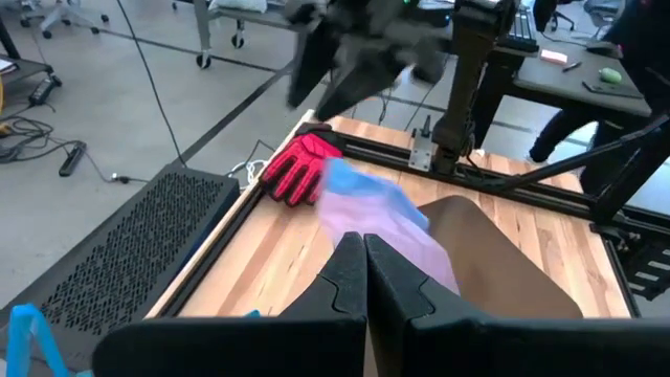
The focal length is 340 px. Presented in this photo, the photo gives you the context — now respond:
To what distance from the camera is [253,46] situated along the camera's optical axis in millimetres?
3548

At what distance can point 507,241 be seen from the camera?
1.233ft

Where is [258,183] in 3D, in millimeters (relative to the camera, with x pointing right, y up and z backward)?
(-172, 17, -733)

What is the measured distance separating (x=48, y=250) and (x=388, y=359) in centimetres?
194.8

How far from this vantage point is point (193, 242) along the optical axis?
865 millimetres

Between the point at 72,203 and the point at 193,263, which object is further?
the point at 72,203

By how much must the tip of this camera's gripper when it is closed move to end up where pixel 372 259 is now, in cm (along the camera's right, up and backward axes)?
(-0.2, 0.2, 2.6)

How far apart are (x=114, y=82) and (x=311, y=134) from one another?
2700 mm

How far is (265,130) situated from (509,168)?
1820mm

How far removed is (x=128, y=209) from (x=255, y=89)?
213.5cm

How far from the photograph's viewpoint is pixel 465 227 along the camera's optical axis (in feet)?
1.333

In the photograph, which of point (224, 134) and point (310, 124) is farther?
point (224, 134)

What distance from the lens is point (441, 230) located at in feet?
1.366

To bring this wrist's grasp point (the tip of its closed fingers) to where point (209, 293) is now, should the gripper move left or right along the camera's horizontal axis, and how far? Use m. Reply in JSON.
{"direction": "left", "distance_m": 0.219}

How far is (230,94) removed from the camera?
273.7 centimetres

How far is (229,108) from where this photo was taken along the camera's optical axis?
2.577 meters

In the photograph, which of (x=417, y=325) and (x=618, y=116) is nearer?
(x=417, y=325)

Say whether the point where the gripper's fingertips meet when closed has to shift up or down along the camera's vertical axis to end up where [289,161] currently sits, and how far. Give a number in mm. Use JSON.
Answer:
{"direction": "up", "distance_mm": 83}

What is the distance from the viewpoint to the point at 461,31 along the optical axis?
0.558 m

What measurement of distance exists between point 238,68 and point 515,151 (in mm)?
2458

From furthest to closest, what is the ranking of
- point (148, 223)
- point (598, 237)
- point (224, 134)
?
point (224, 134) > point (148, 223) > point (598, 237)

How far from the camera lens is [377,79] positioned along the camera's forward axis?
0.987 feet

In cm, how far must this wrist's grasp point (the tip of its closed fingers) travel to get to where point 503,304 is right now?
37.3

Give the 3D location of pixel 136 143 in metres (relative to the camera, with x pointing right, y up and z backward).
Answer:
(-1.284, 0.305, -2.149)

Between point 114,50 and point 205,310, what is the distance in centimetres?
359.7

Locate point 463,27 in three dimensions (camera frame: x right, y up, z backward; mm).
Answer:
(205, 268, -551)

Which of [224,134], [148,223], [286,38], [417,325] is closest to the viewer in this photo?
[417,325]
